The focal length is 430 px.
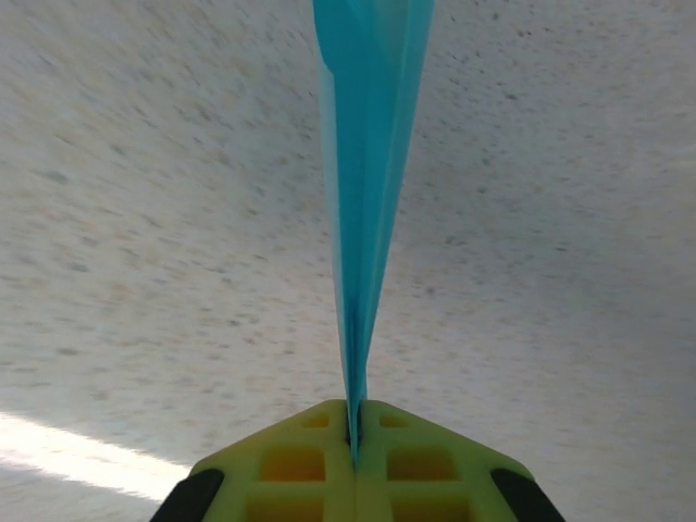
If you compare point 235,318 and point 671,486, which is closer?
point 235,318

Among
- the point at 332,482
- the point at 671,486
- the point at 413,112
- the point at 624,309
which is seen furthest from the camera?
the point at 671,486

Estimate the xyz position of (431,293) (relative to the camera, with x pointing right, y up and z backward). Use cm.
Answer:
(4.7, -1.6, -24.7)

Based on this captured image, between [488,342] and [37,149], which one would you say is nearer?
[37,149]

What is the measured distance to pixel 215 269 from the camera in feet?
0.667

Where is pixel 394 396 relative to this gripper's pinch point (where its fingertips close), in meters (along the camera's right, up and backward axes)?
(0.024, -0.040, -0.150)

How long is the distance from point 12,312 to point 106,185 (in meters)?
0.065

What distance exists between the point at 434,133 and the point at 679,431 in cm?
31.6

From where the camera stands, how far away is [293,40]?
8.23 inches

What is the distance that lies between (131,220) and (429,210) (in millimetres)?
153

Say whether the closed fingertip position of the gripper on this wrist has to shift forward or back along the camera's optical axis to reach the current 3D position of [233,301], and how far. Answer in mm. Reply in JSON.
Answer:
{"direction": "forward", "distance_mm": 114}

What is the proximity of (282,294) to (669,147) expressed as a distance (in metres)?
0.305

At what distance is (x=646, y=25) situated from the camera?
0.967 ft

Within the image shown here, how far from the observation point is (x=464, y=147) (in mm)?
249

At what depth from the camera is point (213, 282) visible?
204 mm

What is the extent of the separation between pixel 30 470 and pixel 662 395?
1.342 ft

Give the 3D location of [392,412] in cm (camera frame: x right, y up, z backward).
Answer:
(0.8, -2.9, -8.3)

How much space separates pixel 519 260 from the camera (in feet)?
0.880

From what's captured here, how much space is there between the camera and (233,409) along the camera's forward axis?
21.1 centimetres

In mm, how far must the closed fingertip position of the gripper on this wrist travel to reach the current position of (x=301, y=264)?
133

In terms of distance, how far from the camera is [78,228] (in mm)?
182

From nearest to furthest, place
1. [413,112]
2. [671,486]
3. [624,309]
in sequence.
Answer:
[413,112] → [624,309] → [671,486]

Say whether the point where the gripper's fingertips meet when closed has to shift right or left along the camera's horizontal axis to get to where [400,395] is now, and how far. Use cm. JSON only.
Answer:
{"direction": "right", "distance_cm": 2.8}

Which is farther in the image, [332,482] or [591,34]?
[591,34]

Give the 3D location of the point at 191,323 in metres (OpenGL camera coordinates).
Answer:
(-0.075, -0.028, -0.201)

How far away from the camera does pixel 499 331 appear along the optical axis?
0.267 m

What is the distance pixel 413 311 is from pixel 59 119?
193 mm
